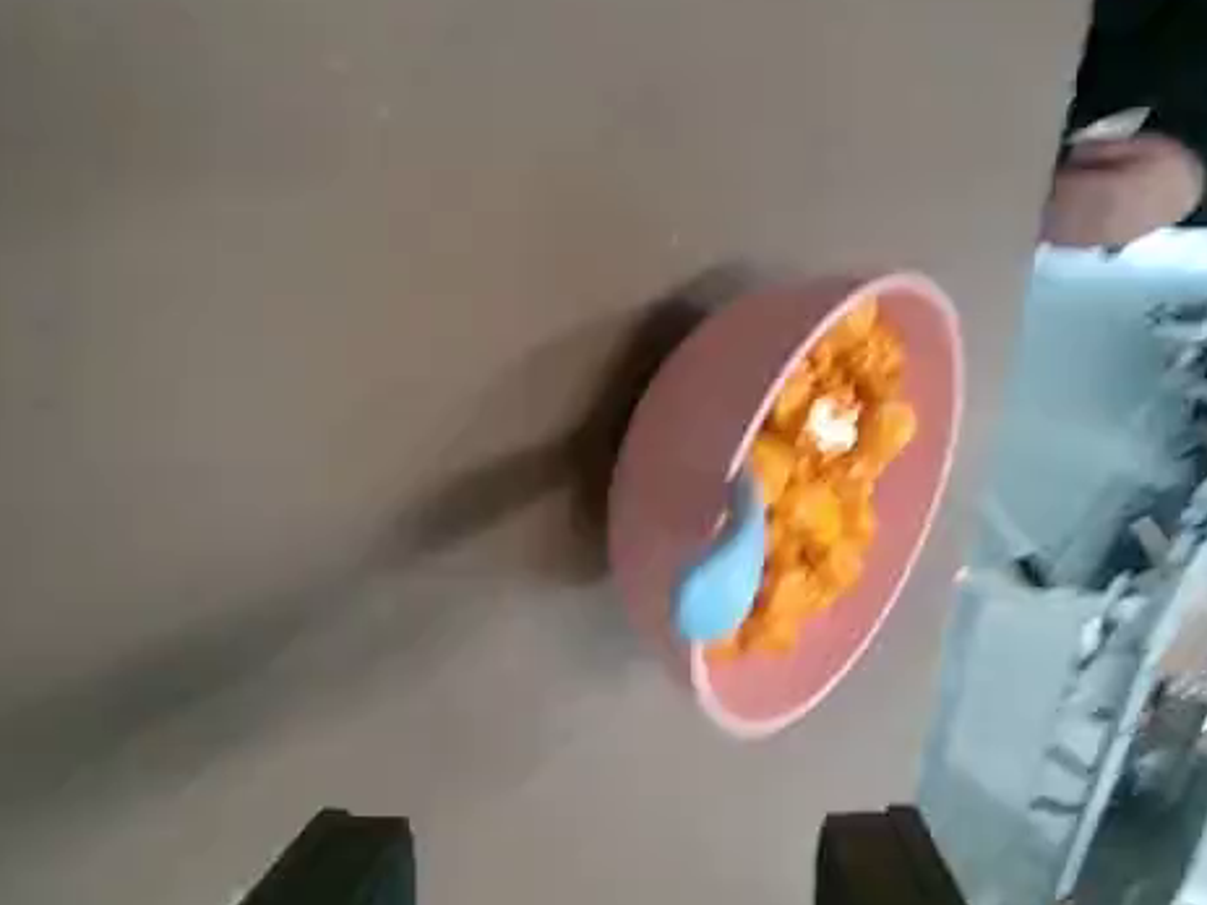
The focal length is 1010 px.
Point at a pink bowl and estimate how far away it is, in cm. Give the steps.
Location: (699, 413)
Edge pixels: (684, 682), (871, 280)
Span in the image = sqrt((871 - 684)^2 + (682 - 280)^2) = 443 px
True span ≈ 10.9 cm
Depth = focal length * true span / span in the image = 1010 * 10.9 / 443 = 24.9 cm
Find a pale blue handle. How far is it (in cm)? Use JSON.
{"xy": [718, 588], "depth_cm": 18.3}
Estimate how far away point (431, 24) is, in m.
0.19
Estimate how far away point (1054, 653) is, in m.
2.32
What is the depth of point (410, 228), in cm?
20.1
